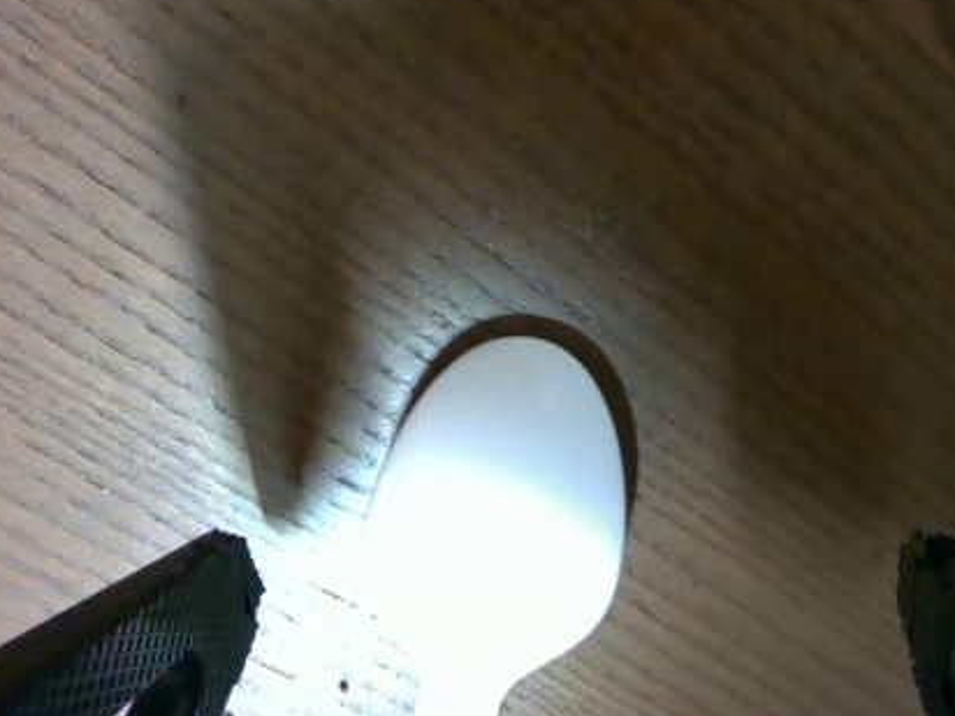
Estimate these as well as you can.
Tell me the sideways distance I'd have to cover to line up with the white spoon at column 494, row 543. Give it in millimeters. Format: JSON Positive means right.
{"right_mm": -9}
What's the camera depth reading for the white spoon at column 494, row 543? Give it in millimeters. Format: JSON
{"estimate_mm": 100}
